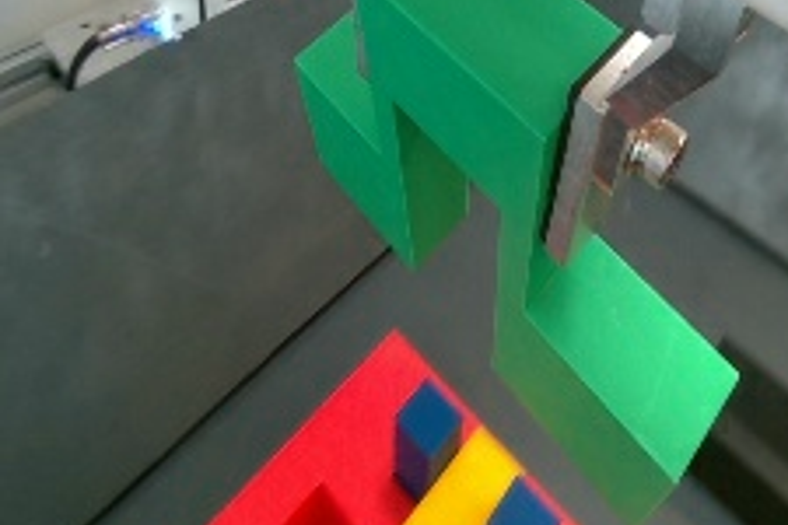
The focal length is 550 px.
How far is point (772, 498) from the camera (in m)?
0.382
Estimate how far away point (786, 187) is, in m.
0.559
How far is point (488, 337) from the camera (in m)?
0.492
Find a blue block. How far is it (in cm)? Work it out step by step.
Pixel: (429, 425)
Edge pixels: (397, 465), (454, 409)
Size in the image = √((454 − 397)² + (465 − 409)²) = 80 px
True size ≈ 4.8 cm
Depth = focal length × true size / size in the image = 550 × 4.8 / 80 = 33.0 cm
